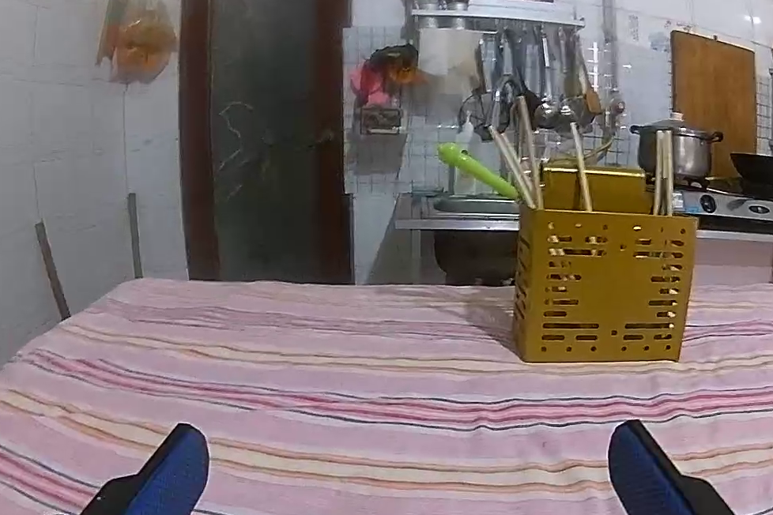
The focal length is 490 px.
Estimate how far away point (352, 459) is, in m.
0.271
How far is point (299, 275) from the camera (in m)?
1.781
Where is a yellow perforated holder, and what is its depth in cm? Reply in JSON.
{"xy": [604, 295], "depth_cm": 38.2}
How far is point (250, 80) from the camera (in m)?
1.576
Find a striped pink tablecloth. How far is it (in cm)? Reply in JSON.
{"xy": [375, 421], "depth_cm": 31.2}
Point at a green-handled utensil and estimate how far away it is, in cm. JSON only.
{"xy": [473, 167], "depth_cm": 40.7}
